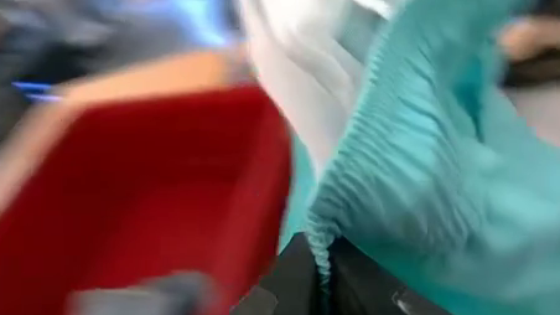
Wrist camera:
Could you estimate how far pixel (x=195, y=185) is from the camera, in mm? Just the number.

768

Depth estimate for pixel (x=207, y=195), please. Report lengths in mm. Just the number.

747

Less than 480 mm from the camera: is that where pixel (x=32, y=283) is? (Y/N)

N

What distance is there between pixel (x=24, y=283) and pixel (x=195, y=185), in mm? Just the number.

319

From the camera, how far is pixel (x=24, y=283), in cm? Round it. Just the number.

61

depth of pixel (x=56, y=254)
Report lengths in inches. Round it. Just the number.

26

